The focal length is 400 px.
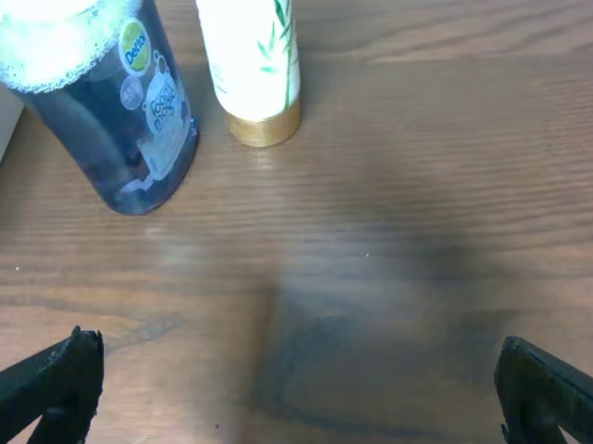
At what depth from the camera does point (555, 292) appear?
188 mm

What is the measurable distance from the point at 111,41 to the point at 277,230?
11.3 centimetres

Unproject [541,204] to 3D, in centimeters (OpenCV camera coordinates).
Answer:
(13.2, -1.0, 21.3)

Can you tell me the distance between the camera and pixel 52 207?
229mm

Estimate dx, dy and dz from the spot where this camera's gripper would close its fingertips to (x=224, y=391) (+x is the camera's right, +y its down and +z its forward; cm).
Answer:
(-3.2, 4.0, 8.0)

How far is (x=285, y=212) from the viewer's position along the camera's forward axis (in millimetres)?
219

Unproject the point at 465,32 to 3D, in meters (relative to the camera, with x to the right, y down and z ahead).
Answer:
(0.123, -0.138, 0.288)

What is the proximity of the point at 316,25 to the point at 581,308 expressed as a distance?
9.87 inches

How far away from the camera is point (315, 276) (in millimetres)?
199

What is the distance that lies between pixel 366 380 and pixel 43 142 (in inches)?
9.45

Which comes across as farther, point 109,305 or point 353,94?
point 353,94

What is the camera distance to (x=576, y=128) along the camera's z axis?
238 millimetres

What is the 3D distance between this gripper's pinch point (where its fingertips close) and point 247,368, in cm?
9.3

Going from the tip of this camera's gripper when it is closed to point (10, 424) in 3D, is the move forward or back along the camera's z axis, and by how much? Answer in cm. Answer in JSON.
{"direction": "back", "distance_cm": 2.7}

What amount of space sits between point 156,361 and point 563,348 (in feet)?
0.600

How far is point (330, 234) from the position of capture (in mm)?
210

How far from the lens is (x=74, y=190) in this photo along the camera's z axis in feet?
0.767

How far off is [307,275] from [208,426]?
80mm

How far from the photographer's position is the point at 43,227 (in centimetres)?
22.2

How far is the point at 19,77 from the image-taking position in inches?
5.82

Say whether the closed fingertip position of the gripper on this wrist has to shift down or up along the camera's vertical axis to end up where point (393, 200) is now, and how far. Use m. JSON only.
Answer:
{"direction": "up", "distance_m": 0.046}

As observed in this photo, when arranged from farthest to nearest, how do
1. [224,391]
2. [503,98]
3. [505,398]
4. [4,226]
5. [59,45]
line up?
[503,98], [4,226], [224,391], [59,45], [505,398]

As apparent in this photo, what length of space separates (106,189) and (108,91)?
2.29 inches

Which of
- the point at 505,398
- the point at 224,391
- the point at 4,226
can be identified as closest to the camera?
the point at 505,398

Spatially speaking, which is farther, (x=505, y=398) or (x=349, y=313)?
(x=349, y=313)

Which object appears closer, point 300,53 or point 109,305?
point 109,305

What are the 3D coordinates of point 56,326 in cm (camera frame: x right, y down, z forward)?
(-11.6, 5.1, 19.3)
